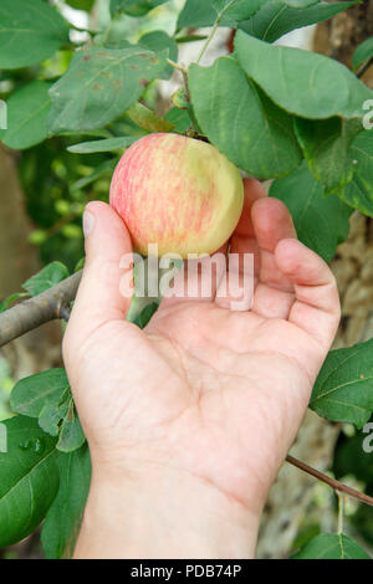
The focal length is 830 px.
Comparing the spot at pixel column 218, row 267 with the spot at pixel column 161, row 215, the object at greater depth is the spot at pixel column 218, row 267.
The picture puts the green apple leaf located at column 243, row 119 at a depth of 36.3 cm.
The distance of the green apple leaf located at column 243, row 119 from the apple located at column 177, row 195 is about 5.9 cm.
The z-distance from the camera to the apple located at column 177, row 195 is 40.5 cm.
From where the picture was taken, the spot at pixel column 183, row 462 is about 38.9 cm away.
The picture puts the spot at pixel column 204, row 388 at a depth of 41.7 cm.
A string stretched from the spot at pixel column 161, row 215 to the spot at pixel column 183, row 462 would measure 12.0 cm.
